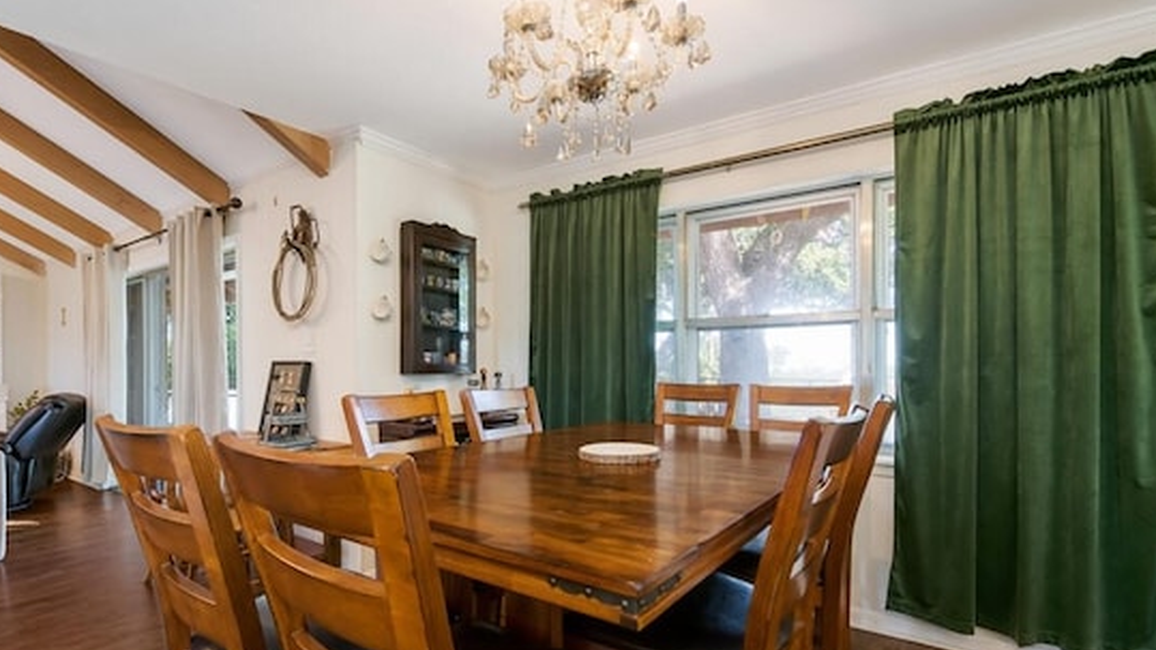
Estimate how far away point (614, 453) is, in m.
1.635
